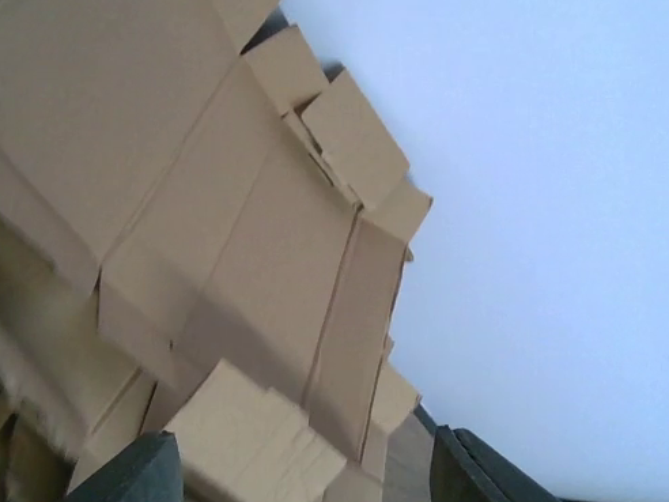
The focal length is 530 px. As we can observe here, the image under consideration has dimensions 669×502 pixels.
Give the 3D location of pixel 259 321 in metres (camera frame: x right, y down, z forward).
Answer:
(-0.043, 0.040, 0.300)

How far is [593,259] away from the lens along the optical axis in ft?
1.425

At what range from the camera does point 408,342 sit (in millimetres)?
603

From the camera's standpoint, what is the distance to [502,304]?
0.508 meters

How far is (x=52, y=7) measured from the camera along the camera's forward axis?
8.63 inches

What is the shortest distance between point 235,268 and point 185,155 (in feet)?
0.222

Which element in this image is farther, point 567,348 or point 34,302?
point 567,348

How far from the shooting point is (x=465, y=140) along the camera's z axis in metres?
0.378

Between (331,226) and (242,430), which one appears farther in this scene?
(331,226)

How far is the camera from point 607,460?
717mm

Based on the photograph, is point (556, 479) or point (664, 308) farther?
point (556, 479)

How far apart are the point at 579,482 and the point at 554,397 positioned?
27.5 centimetres

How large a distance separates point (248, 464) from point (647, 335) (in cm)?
41.8

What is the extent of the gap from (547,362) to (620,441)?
19.9cm

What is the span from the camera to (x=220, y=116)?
0.314m

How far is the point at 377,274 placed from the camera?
376 mm

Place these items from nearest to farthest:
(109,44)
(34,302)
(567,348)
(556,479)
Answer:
1. (34,302)
2. (109,44)
3. (567,348)
4. (556,479)

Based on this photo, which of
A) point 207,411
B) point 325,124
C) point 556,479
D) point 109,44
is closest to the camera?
point 207,411

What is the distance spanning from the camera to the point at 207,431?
211 mm

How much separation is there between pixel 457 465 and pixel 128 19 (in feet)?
0.878

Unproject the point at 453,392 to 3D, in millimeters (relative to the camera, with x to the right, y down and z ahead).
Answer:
(148, 177, 671)

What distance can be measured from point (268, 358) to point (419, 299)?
0.888 ft

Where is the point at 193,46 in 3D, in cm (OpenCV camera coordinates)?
(-8.0, -11.5, 29.9)
